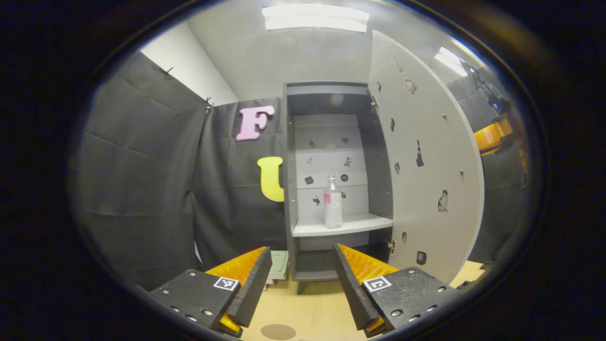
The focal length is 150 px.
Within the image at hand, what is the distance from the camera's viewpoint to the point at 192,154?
89.3 centimetres

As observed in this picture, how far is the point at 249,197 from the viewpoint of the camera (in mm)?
889

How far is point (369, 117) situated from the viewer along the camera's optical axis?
59.7cm

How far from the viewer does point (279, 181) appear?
0.903 m

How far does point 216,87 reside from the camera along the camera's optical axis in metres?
1.634

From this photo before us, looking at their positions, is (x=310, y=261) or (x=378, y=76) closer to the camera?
(x=378, y=76)

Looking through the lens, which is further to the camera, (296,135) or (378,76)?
(296,135)

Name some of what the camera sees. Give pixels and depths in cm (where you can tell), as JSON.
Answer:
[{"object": "grey cabinet", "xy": [331, 101], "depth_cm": 62.0}, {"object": "clear plastic bottle", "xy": [333, 203]}, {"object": "round brown coaster", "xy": [279, 331]}, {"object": "green-grey book", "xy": [279, 264], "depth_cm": 55.3}]

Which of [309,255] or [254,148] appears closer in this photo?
[309,255]

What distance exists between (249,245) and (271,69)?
2557mm

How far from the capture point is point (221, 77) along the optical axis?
5.632ft

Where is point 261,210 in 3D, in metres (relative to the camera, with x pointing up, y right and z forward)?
(-0.265, -0.249, 0.869)

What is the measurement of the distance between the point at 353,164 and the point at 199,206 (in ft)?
3.373

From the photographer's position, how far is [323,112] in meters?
0.787

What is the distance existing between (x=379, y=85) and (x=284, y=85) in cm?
37.7

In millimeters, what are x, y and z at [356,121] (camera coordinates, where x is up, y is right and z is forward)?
(332, 313, 792)

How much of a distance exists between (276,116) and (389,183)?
93.1 cm

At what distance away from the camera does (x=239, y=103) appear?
3.617 feet
